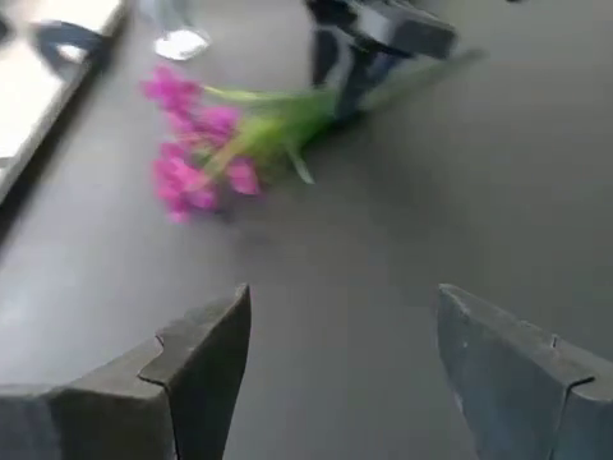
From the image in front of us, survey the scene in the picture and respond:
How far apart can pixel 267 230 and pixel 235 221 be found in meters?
0.030

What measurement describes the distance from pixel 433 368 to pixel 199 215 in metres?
0.212

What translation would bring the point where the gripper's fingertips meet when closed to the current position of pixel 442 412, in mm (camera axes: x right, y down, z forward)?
(63, 78, 112)

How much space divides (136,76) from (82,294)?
28.7cm

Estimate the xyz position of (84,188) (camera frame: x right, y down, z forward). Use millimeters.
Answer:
(-209, -39, 391)

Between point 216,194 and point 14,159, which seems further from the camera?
point 14,159

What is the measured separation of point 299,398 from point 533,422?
7.59 inches

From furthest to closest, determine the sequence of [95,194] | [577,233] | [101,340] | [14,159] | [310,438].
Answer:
[14,159] > [95,194] > [101,340] > [577,233] > [310,438]

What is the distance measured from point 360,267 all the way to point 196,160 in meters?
0.155

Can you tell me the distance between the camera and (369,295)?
10.58 inches

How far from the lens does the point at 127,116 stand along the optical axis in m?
0.444

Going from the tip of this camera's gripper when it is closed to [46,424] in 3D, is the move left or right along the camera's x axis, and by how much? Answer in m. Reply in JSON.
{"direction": "left", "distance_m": 0.033}

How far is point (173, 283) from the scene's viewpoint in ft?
1.005

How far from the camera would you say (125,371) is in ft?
0.207

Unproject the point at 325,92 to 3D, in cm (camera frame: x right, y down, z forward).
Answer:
(1.5, -11.4, 34.4)

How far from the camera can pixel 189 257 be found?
0.317 meters

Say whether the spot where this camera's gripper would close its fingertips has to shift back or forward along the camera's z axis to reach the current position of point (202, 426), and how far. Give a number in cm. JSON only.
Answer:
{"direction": "back", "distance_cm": 3.8}

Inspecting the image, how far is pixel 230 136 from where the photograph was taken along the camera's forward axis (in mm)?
329

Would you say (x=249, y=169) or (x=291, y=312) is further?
(x=249, y=169)

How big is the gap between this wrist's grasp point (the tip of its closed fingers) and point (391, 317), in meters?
0.158

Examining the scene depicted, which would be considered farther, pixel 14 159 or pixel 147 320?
pixel 14 159

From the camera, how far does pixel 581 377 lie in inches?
2.37

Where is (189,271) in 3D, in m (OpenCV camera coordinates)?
(-0.087, 0.031, 0.309)

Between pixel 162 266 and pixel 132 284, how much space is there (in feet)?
0.085

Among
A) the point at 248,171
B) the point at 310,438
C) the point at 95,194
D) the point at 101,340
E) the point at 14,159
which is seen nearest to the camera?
the point at 310,438

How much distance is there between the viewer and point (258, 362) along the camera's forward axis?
0.849 feet

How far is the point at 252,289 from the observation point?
0.290m
